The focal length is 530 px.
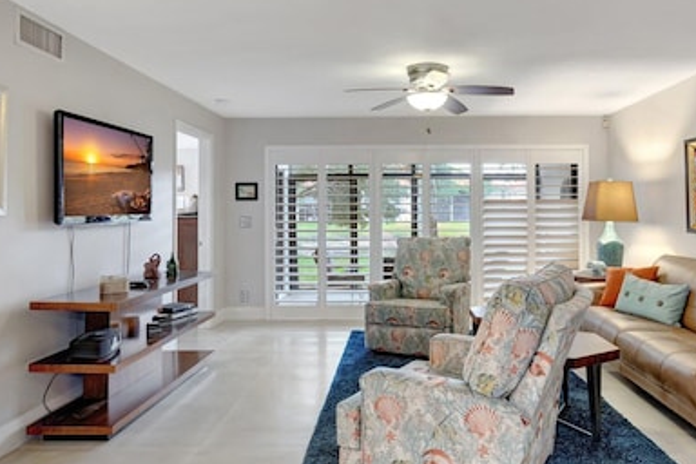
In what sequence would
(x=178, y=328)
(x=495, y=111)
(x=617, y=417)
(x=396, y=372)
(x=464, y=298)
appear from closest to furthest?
(x=396, y=372) < (x=617, y=417) < (x=178, y=328) < (x=464, y=298) < (x=495, y=111)

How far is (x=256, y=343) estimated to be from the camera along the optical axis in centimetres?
547

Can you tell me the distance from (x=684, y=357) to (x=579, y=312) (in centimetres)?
129

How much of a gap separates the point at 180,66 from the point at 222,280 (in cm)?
293

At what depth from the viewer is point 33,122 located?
331 centimetres

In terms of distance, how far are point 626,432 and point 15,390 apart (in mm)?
3542

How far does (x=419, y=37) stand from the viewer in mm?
3392

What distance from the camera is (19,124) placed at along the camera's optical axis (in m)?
3.19

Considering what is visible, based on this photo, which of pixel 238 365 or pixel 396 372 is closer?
pixel 396 372

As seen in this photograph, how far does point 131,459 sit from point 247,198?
3.91 metres

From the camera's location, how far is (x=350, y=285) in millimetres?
6355

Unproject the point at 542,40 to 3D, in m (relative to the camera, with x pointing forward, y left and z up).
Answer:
(3.42, -1.33, 1.30)

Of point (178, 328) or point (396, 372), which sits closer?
point (396, 372)

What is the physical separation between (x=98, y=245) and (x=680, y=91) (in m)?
4.99

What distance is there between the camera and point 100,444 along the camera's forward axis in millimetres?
3224

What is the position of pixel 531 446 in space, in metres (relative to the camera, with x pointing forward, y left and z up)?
(2.12, -0.76, -0.88)

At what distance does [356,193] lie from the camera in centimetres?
634

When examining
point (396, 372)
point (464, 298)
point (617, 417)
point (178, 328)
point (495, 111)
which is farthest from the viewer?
point (495, 111)

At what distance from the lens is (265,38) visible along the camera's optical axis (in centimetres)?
356

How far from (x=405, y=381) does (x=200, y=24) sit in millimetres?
2507

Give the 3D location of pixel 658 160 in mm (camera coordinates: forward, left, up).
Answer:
(4847, -3051, 702)

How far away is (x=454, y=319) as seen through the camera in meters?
4.80

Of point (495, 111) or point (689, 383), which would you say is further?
point (495, 111)
